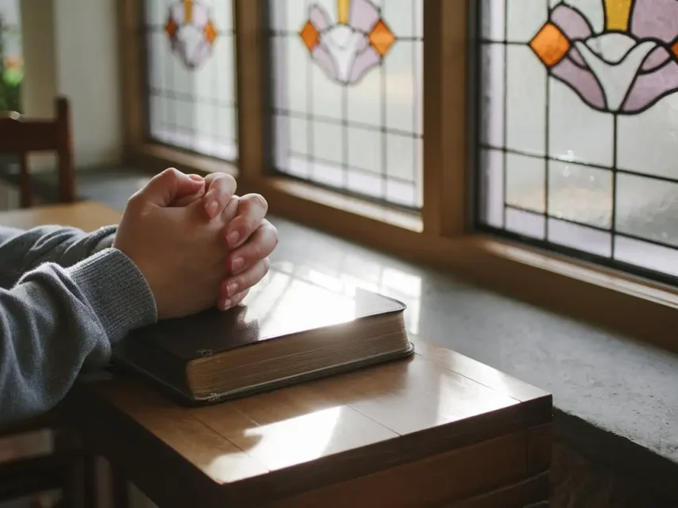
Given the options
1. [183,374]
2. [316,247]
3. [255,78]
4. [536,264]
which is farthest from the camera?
[255,78]

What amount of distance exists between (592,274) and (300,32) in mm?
1123

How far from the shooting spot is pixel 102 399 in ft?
3.26

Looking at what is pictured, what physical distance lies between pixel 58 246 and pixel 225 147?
5.68 ft

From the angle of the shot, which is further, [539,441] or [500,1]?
[500,1]

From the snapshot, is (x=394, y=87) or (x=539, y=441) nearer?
(x=539, y=441)

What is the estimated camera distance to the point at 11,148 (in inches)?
88.5

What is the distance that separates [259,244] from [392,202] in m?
1.10

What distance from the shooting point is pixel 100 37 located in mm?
3310

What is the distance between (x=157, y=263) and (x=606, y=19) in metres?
0.90

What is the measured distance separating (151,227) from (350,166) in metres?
1.33

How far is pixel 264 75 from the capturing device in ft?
8.59

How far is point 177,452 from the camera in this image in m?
0.85

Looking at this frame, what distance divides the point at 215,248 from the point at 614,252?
0.80 metres

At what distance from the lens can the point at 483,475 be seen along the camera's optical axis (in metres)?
0.94

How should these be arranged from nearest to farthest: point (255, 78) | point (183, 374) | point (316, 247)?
1. point (183, 374)
2. point (316, 247)
3. point (255, 78)

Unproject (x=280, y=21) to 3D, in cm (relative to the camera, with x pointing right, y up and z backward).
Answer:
(-15, 58, -258)

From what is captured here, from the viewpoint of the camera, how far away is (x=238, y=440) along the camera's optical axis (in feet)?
2.85

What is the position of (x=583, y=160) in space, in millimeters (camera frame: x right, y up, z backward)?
(400, 153, -1708)

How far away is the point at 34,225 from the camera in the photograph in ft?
6.05

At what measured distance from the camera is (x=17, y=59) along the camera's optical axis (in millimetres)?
4493

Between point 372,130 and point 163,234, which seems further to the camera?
point 372,130

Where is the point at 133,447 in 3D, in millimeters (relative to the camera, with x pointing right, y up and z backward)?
(-186, -175, -939)
